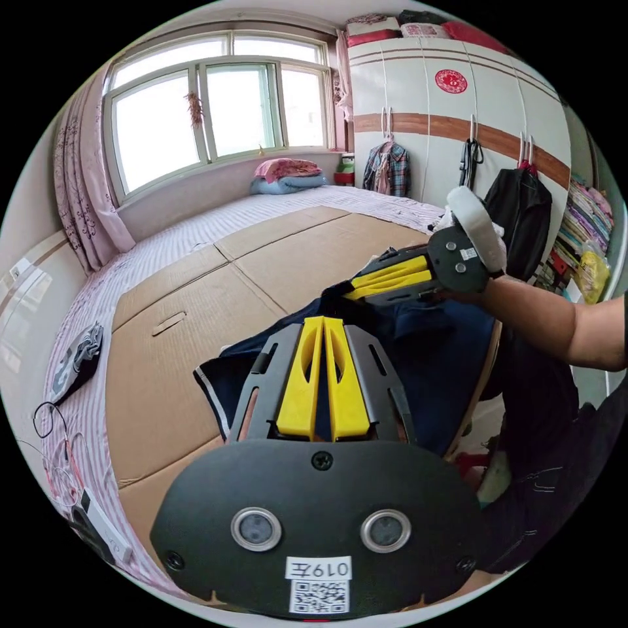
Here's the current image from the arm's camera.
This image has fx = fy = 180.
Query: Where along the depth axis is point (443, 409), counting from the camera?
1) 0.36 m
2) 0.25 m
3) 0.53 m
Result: 1
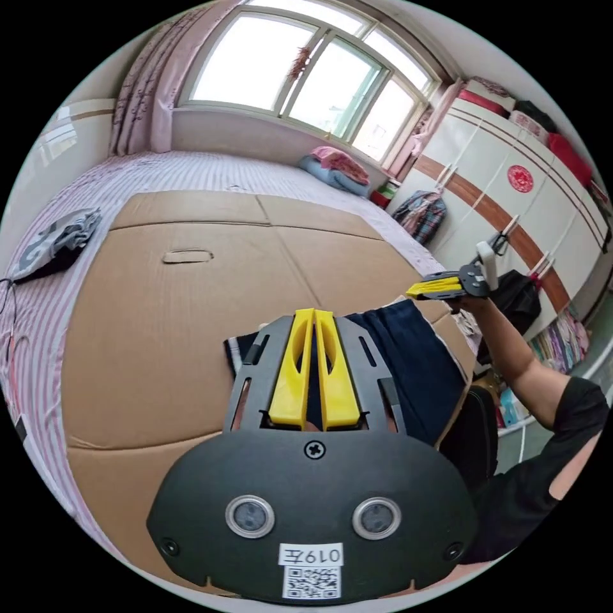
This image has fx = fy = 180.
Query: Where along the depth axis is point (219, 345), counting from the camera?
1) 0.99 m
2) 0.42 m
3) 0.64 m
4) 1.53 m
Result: 2
